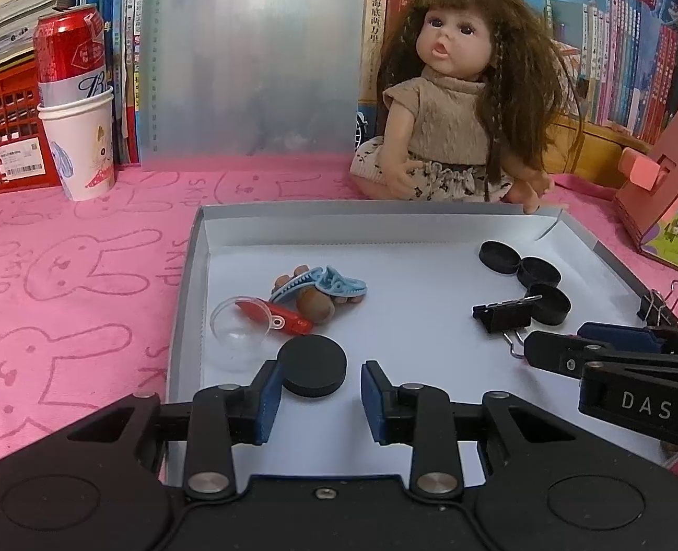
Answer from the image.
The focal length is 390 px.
The depth of the black round lid @ (313, 367) is 17.7 centimeters.
The blue hair clip @ (327, 283) lies at roughly 21.2 centimeters from the camera.
As the crow flies, the shallow grey tray @ (189, 281) to the black round lid @ (313, 367) is 7.6 centimeters.
From the viewpoint of this photo, the paper cup @ (77, 108) is 25.4 centimeters away.
Given the shallow grey tray @ (189, 281) and the doll @ (453, 119), the farther one from the lens is the doll.
The distance between the lens and the surface at (61, 85) is 23.4 centimeters.
The distance from the camera to the surface at (169, 291) comes out to 22.2 centimeters.
From the viewpoint, the surface at (214, 18) is farther than the surface at (50, 272) by approximately 9.4 centimeters.
